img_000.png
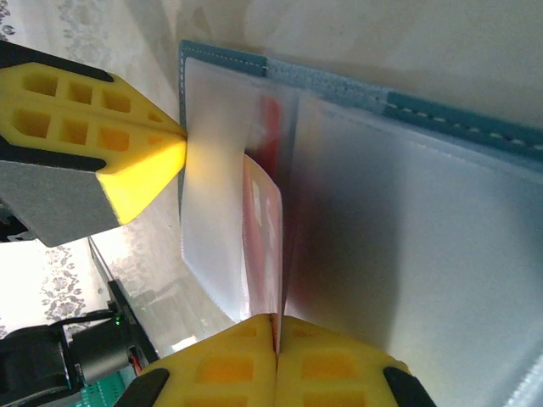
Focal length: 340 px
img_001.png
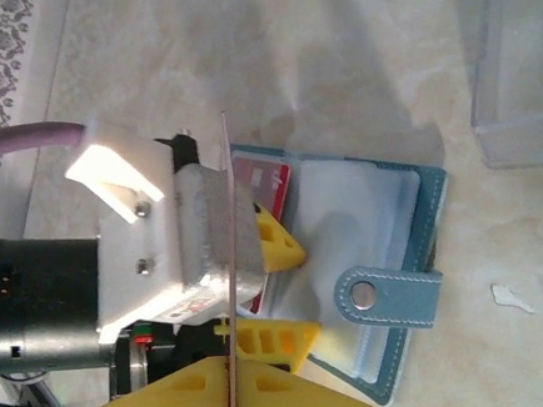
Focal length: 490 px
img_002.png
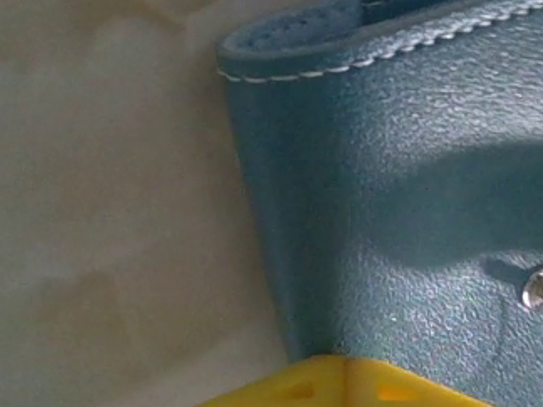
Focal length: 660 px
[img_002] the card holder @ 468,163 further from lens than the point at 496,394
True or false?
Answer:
false
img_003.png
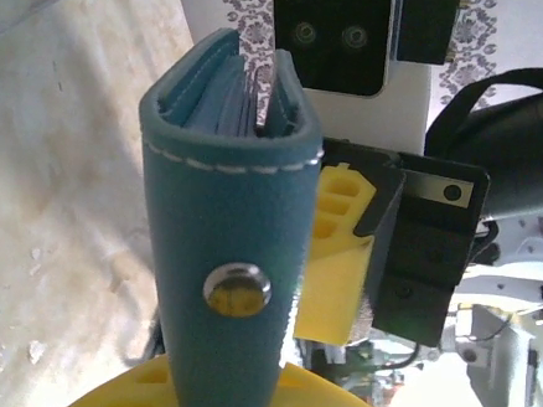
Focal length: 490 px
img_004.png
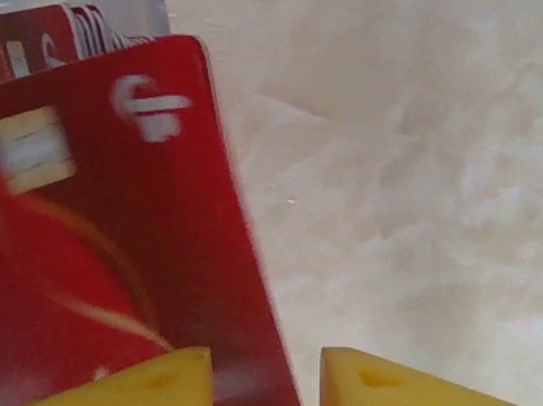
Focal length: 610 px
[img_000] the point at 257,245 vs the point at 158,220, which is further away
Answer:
The point at 158,220 is more distant.
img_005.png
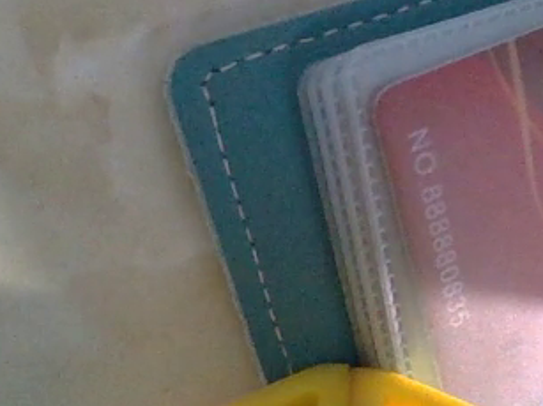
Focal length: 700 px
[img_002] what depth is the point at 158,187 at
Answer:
88 millimetres, roughly.
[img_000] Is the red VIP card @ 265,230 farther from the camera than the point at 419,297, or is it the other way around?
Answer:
The red VIP card @ 265,230 is the farther one.
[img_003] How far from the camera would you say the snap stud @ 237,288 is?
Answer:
Estimated at 49 millimetres.
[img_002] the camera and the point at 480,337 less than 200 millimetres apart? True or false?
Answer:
true
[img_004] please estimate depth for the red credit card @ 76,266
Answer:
98 millimetres, roughly.
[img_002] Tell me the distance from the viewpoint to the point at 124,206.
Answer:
Approximately 87 millimetres.
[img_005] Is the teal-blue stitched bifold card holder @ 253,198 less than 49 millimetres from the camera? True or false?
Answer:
false
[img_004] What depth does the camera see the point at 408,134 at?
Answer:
The camera is 186 millimetres from the point at 408,134.
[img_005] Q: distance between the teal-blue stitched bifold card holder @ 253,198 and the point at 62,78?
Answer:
Around 25 millimetres, point to point.
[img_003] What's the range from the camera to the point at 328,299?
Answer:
That's 137 millimetres.
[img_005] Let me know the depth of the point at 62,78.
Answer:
Roughly 74 millimetres.
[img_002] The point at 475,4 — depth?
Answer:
I'd estimate 79 millimetres.
